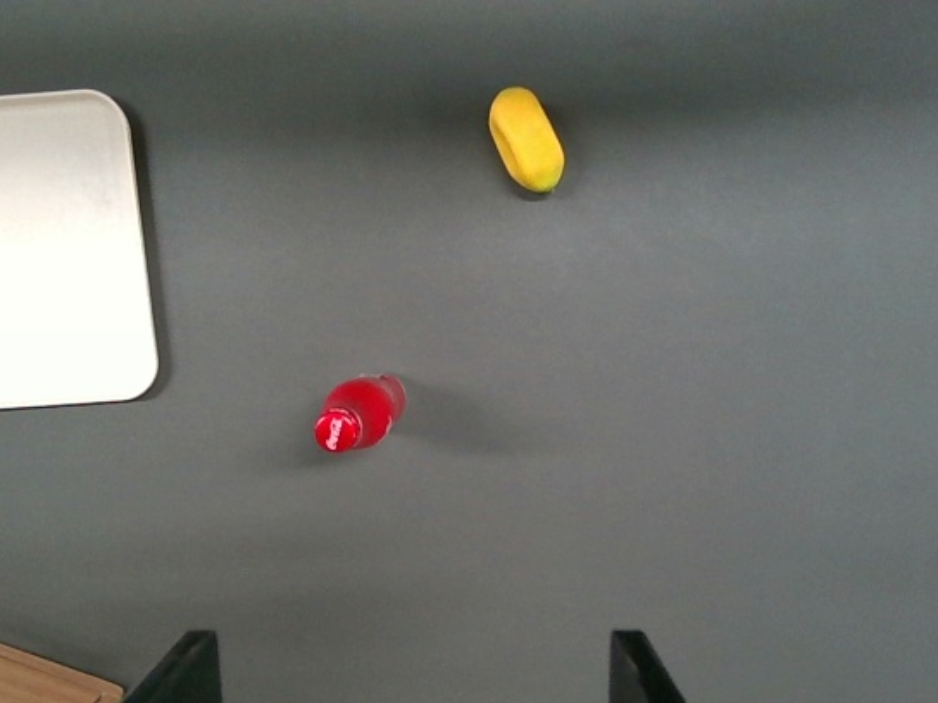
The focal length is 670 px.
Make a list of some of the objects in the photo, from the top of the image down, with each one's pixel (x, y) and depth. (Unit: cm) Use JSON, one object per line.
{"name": "yellow mango", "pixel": [521, 131], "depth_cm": 51.1}
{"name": "red bottle", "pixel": [359, 412], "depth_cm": 46.5}

